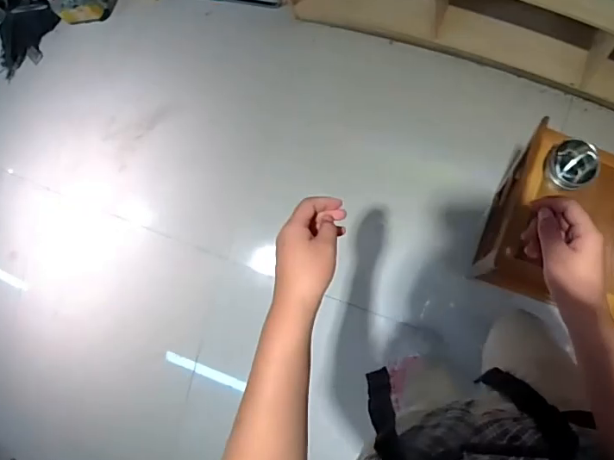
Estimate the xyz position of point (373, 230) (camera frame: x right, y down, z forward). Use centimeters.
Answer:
(18.8, 0.2, 148.5)

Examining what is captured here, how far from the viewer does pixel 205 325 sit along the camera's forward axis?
1.615 meters

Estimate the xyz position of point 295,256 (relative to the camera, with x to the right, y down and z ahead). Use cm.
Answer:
(-1.0, 2.5, 50.0)

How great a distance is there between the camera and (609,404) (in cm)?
38.1

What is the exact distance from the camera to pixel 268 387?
45.3 centimetres

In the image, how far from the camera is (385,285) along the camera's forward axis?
1446 millimetres

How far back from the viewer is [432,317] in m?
1.411

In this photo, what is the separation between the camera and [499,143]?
141.1cm

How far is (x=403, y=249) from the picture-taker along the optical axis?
4.699 ft

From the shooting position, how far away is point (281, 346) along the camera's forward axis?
1.544ft

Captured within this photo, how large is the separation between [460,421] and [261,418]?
0.632 ft

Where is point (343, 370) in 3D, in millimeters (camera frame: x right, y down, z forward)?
(95, 387, 1427)

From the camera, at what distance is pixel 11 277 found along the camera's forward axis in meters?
1.836
